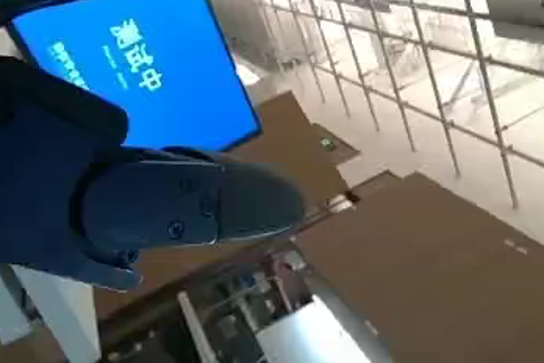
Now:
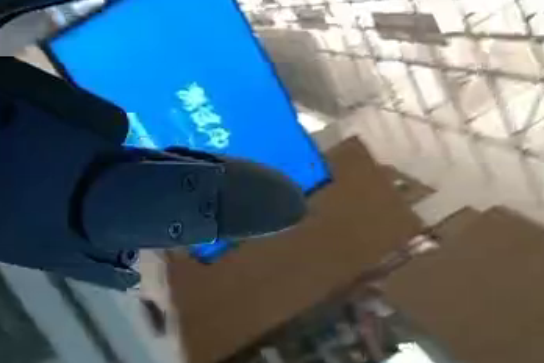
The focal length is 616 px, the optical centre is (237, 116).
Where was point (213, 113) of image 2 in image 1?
[146, 53]
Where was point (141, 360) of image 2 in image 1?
[50, 300]
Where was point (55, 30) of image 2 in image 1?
out of view
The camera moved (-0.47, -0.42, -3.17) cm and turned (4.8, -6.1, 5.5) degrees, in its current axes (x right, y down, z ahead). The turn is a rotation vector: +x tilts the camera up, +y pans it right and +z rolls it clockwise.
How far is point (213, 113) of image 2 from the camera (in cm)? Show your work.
Same point in image 1: (146, 53)
Lens distortion: small
With the camera's turn undone = (146, 53) rotated by (-4.8, 6.1, -5.5) degrees = (209, 111)
Shift in x = 209 - 213 = -4 px, too small to triangulate
Depth ~ 124.4 cm
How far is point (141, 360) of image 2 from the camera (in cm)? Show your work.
Same point in image 1: (50, 300)
Lens distortion: small
With the camera's turn undone = (50, 300) rotated by (-4.8, 6.1, -5.5) degrees = (136, 367)
Shift in y = 367 - 360 = 7 px, too small to triangulate
Depth ~ 106.8 cm
